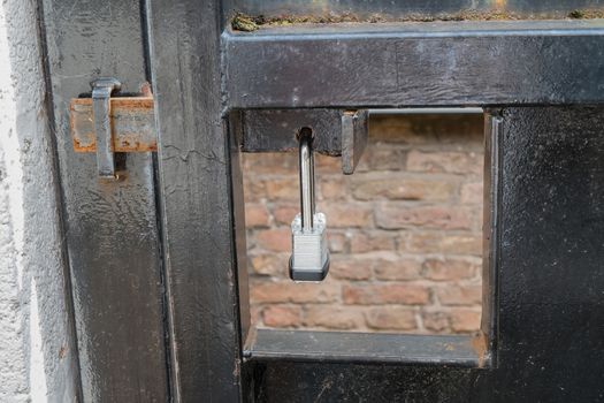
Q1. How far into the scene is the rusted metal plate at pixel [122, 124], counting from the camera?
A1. Estimated at 99 centimeters.

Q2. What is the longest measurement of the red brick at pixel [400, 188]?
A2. It's about 18 centimeters long.

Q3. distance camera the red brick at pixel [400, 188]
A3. Approximately 204 centimeters.

